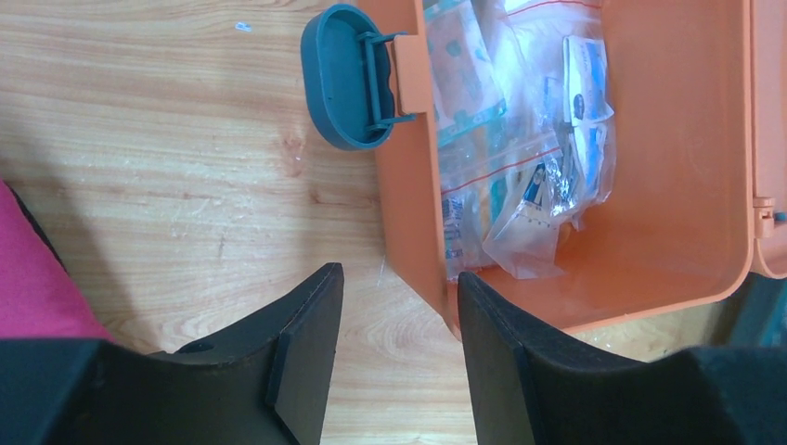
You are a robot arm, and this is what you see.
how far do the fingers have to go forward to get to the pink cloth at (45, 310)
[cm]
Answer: Approximately 0.5 cm.
